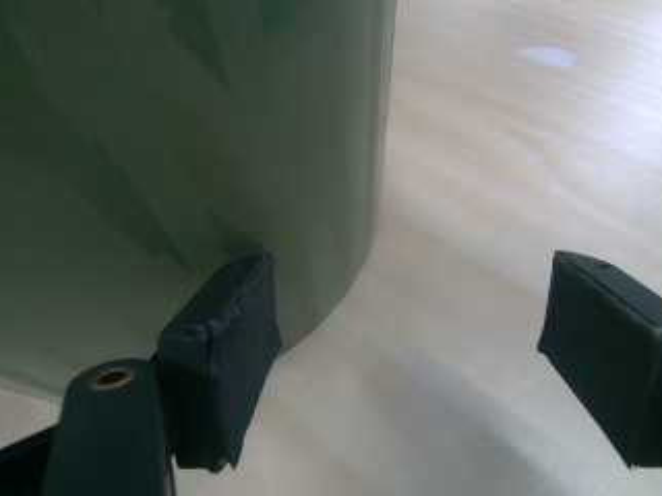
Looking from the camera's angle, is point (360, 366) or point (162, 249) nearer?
point (162, 249)

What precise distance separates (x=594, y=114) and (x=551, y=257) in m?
0.088

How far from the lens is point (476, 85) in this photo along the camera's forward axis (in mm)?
221

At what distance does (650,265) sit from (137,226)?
0.538 feet

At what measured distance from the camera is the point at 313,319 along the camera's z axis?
0.490ft

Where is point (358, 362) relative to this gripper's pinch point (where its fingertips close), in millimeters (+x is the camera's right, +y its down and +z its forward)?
(-9, 31, 34)

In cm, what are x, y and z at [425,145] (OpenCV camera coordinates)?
(4.3, -4.6, 20.0)

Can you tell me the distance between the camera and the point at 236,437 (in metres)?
0.074

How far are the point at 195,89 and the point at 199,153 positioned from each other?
12 millimetres

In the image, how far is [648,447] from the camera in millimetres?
66

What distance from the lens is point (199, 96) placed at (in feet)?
0.248

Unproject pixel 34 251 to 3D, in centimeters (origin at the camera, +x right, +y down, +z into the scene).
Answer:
(-5.0, 0.1, 8.0)

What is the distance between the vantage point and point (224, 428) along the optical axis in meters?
0.069

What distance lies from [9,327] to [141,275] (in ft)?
0.074

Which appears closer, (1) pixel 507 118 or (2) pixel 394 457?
(2) pixel 394 457

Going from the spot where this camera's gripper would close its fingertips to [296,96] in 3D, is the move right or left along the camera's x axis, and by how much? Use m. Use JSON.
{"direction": "left", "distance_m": 0.025}

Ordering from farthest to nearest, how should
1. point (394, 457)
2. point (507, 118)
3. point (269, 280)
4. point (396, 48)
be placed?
1. point (396, 48)
2. point (507, 118)
3. point (394, 457)
4. point (269, 280)

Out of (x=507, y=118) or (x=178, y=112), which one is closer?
(x=178, y=112)

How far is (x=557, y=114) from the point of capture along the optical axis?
202 mm

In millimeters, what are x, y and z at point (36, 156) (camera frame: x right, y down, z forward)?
(-42, -13, 68)

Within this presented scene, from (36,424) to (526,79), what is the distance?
9.73 inches

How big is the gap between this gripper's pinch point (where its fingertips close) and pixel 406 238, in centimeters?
6.2

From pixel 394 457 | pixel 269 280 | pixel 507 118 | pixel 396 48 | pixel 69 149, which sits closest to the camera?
pixel 69 149

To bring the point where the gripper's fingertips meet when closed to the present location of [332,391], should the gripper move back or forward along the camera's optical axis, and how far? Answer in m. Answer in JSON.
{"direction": "forward", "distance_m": 0.030}

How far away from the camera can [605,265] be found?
84 mm

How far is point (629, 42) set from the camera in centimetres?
22.8

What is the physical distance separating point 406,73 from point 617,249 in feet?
0.447
